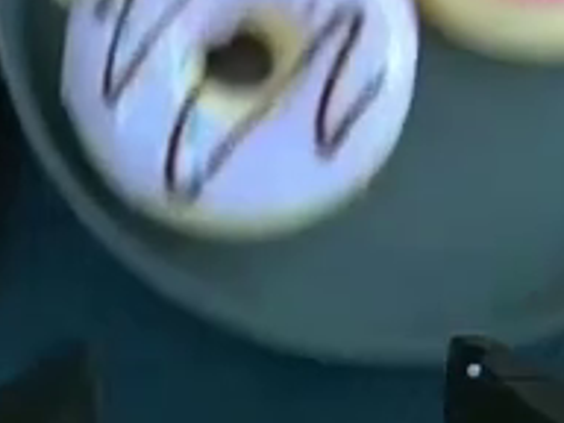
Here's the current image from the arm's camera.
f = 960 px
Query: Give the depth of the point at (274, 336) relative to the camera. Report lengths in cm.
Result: It's 23.2 cm away.
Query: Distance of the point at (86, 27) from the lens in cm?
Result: Estimated at 21.9 cm.
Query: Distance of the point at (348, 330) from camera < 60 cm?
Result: yes
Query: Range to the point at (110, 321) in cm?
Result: I'd say 24.3 cm.
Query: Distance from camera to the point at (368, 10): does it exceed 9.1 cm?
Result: yes
